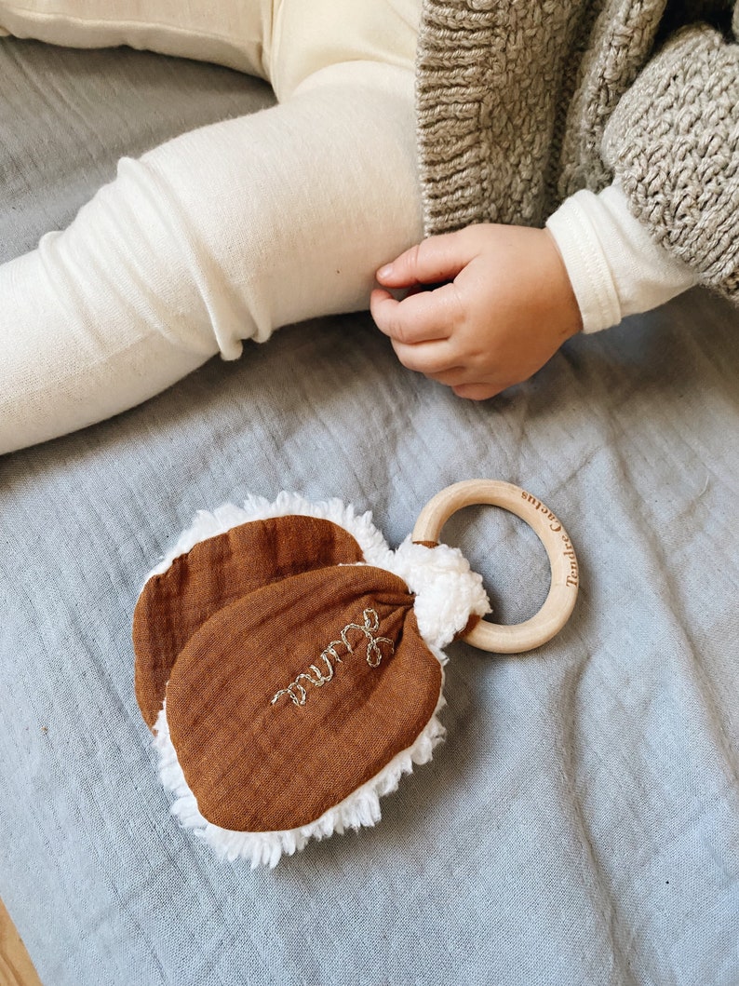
I want to know how far the brown muslin fabric ear near (299, 695) is from the camera.
Answer:
Roughly 32.8 cm.
Depth estimate for the teething ring toy near (314, 661), please.
Answer:
Roughly 33.3 cm.
Between the point at (323, 357) and the point at (213, 186), what's closest to the camera?
Answer:
The point at (213, 186).
Quick one: how much further out is the point at (678, 459) than the point at (384, 647)?
Answer:
Roughly 7.4 cm.
How far would I have to move to get from the cream ribbed sleeve cuff near (614, 258) to the wooden teething ring near (544, 534) in a straight line?
Answer:
Roughly 11.9 cm.
Distance of the cream ribbed sleeve cuff from the lens?
Answer:
Roughly 36.7 cm.
For this image, determine the depth of the wooden teething ring near (544, 534).
Answer:
Roughly 38.0 cm.
Roughly how far is the teething ring toy near (314, 661) from the brown muslin fabric ear near (299, 695) in the actual scene?
Answer:
Roughly 1.4 cm.
